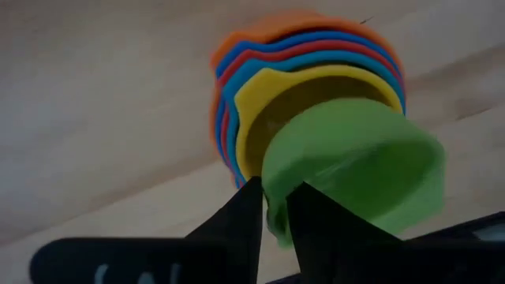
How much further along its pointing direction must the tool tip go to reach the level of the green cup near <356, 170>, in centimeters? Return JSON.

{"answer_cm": 0.7}

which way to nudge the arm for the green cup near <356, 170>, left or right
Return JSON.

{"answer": "right"}

